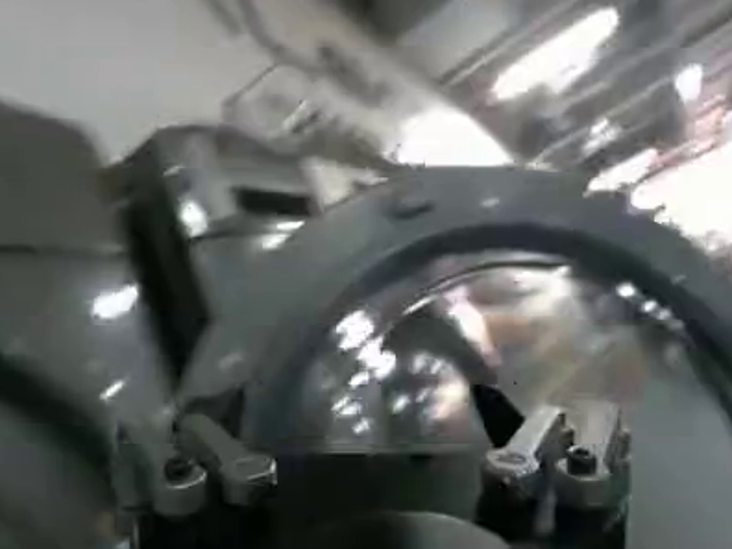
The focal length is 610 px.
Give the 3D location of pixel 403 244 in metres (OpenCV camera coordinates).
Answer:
(0.023, -0.019, 0.387)

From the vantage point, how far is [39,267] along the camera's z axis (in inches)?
16.97

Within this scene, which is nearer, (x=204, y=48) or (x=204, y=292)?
(x=204, y=292)

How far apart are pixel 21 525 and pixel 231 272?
29.6 centimetres

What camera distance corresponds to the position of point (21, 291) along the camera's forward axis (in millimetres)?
410

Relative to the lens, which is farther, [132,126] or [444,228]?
[132,126]

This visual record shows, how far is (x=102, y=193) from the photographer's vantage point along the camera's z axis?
0.514 meters

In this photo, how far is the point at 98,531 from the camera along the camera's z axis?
0.386 metres

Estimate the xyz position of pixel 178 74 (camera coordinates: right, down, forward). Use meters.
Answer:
(-0.632, -0.671, 2.003)

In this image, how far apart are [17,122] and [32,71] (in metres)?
1.214

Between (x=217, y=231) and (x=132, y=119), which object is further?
(x=132, y=119)

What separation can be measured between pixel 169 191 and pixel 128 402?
221mm

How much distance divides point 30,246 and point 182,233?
0.159 m

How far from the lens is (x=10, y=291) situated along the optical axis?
1.321 feet

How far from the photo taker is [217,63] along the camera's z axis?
2268 millimetres

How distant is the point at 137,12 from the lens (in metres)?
1.972

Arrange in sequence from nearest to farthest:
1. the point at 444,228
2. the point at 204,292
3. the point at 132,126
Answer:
the point at 444,228
the point at 204,292
the point at 132,126

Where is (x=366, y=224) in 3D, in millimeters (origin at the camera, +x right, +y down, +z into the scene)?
(0, -32, 388)

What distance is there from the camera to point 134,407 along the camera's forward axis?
446mm

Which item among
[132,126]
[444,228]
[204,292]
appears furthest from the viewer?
[132,126]

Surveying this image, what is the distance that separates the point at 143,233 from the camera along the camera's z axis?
1.902ft

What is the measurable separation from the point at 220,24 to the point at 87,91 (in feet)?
3.207

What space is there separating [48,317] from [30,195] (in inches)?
3.96
